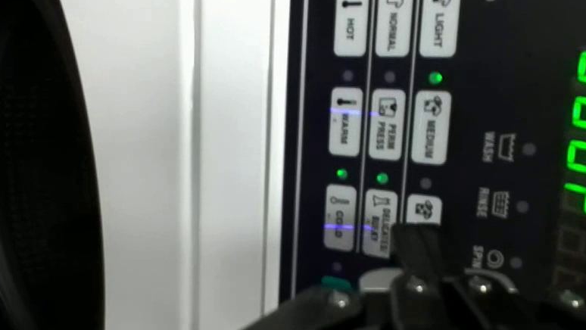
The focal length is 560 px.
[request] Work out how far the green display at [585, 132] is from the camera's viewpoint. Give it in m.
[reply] It's about 0.168 m away.
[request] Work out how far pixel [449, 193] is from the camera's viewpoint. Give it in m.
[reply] It's about 0.191 m away.
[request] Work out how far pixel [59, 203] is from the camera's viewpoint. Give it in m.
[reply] It's about 0.574 m away.
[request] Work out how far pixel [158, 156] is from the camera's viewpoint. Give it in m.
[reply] It's about 0.269 m away.
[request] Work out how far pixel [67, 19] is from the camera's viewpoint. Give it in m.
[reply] It's about 0.301 m away.
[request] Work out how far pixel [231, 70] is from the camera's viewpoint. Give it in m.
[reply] It's about 0.241 m away.
